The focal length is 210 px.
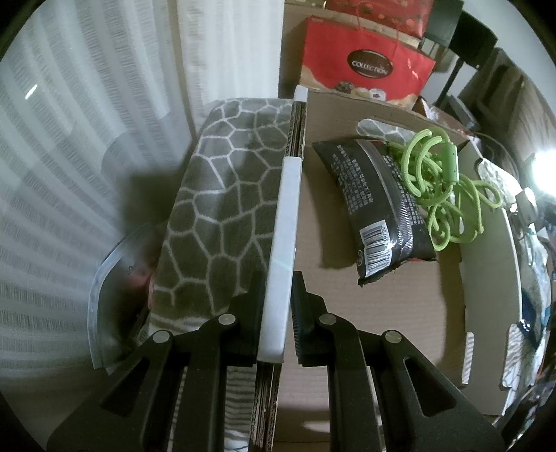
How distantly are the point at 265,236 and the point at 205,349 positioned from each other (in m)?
0.155

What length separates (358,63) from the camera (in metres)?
0.371

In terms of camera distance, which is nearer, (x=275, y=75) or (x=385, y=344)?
(x=385, y=344)

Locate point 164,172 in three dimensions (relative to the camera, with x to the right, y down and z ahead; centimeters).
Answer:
(-17.4, -8.0, 29.5)

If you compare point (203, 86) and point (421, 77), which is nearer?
point (203, 86)

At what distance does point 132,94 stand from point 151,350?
24.6cm

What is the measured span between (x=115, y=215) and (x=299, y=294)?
322 millimetres

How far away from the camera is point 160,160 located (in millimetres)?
271

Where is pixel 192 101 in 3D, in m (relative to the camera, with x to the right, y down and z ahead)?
(-0.116, -0.170, 0.247)

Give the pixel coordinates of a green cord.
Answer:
(448,184)

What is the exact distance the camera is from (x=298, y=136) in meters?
0.114

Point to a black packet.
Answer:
(378,205)

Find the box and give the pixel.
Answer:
(382, 296)

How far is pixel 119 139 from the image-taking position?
0.660 feet

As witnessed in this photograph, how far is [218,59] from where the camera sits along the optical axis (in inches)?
9.73

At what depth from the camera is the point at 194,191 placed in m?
0.230

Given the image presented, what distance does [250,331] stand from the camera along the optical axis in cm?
7.2

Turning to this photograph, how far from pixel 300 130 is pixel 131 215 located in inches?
12.58

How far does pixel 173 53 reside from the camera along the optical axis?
159mm

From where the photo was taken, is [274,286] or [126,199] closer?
[274,286]
